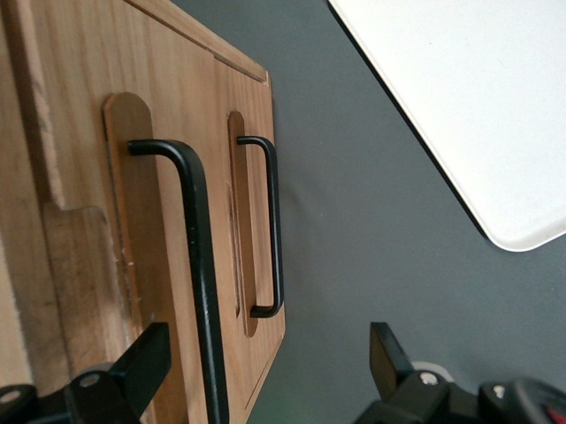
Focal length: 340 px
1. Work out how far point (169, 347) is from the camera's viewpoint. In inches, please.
5.6 in.
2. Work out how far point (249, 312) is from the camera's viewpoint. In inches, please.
12.6 in.
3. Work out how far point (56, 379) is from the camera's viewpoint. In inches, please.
4.8 in.
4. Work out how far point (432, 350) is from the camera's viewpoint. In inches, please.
17.0 in.
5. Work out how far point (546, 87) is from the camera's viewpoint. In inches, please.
13.6 in.
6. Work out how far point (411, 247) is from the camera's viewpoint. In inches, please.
16.2 in.
